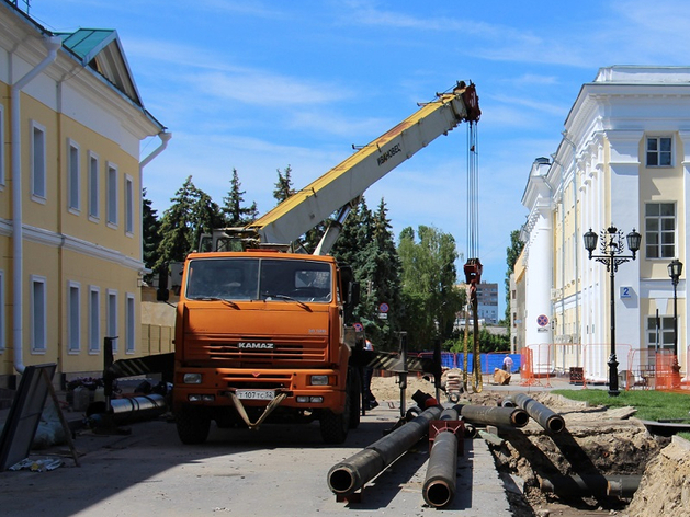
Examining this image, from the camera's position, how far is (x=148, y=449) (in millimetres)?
14656

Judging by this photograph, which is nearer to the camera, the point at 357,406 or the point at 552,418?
the point at 552,418

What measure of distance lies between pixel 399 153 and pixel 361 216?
4563cm

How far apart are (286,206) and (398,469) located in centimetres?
733

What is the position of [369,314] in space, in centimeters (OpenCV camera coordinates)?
(145, 339, 6397)

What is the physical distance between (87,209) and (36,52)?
6.08m

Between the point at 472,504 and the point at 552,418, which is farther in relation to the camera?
the point at 552,418

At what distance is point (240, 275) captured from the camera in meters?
14.9

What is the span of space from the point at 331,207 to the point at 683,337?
82.5 ft

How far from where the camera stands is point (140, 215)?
3650 centimetres

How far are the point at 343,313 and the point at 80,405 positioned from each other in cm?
723

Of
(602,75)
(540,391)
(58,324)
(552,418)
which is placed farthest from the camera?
(602,75)

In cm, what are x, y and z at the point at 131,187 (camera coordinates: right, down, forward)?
(-701, -232, 3491)

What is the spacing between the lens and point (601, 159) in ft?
138

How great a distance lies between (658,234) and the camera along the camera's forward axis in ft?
136

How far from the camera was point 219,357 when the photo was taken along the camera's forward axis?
47.2 ft

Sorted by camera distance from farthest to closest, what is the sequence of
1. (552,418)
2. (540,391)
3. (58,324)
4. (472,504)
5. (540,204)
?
(540,204), (540,391), (58,324), (552,418), (472,504)

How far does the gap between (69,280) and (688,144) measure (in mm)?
25094

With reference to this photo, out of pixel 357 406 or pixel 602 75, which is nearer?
pixel 357 406

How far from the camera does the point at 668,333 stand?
40.7 meters

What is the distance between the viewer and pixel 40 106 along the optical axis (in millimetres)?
25859

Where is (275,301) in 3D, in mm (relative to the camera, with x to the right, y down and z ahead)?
(-943, 591, 14523)

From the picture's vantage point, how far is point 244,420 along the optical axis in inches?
556
